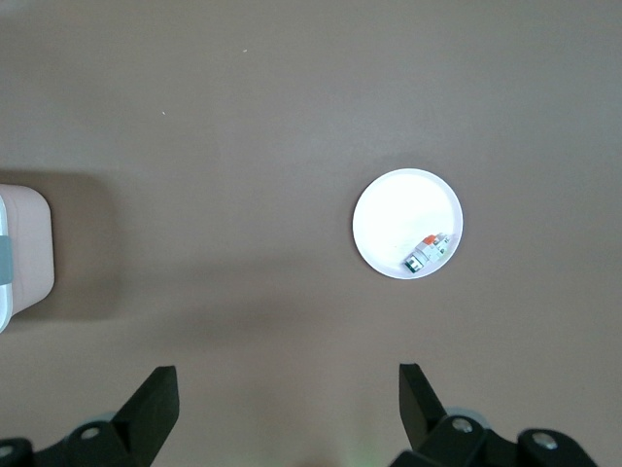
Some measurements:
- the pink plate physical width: 18.7 cm.
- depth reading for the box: 53.6 cm.
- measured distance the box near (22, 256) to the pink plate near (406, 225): 58.7 cm.
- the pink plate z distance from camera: 63.6 cm.
